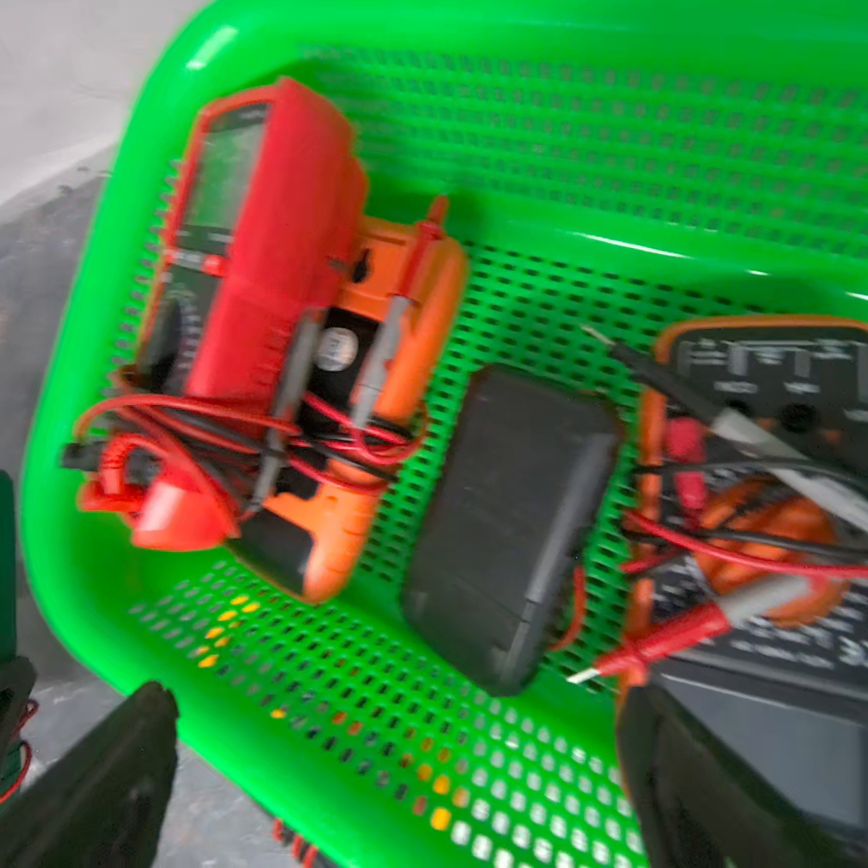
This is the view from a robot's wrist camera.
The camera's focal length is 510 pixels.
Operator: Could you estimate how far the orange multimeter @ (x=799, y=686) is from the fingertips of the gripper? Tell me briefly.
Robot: The orange multimeter @ (x=799, y=686) lies roughly 0.144 m from the fingertips.
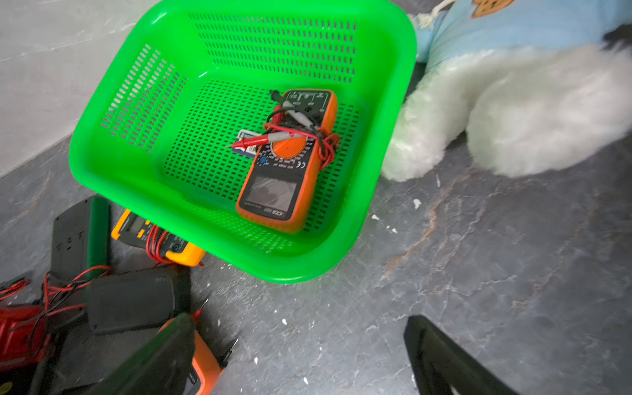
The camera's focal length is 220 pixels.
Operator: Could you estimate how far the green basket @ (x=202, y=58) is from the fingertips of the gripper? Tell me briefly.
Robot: The green basket @ (x=202, y=58) lies roughly 0.408 m from the fingertips.
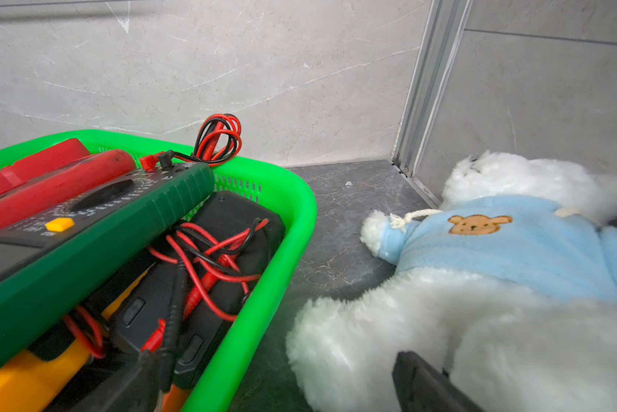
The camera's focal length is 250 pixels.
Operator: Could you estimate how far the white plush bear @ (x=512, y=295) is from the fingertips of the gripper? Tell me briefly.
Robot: The white plush bear @ (x=512, y=295) lies roughly 0.150 m from the fingertips.
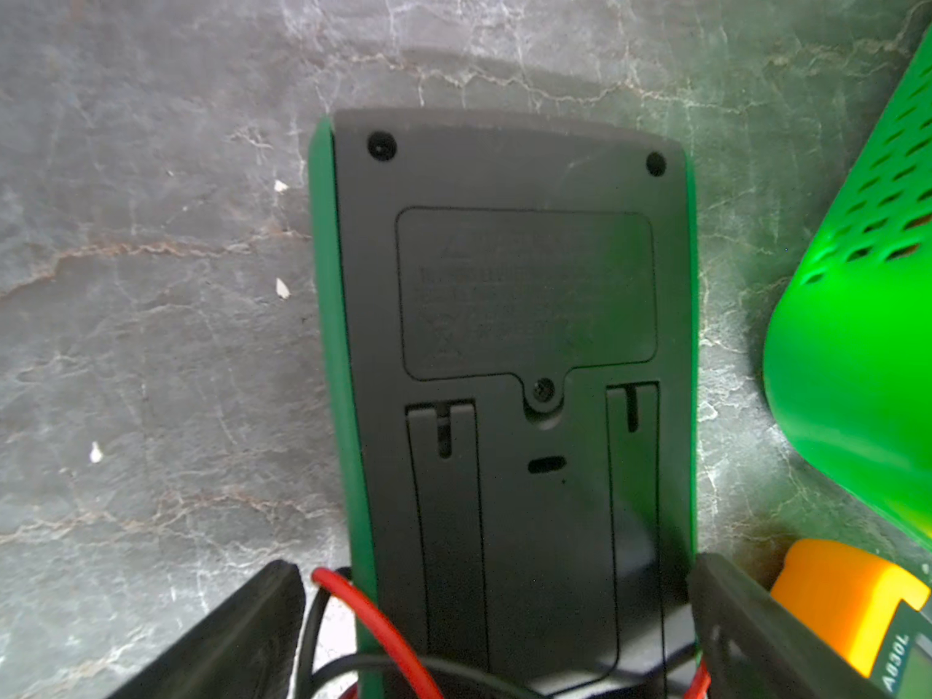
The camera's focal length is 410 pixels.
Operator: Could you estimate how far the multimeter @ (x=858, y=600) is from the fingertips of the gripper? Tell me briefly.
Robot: The multimeter @ (x=858, y=600) lies roughly 0.098 m from the fingertips.
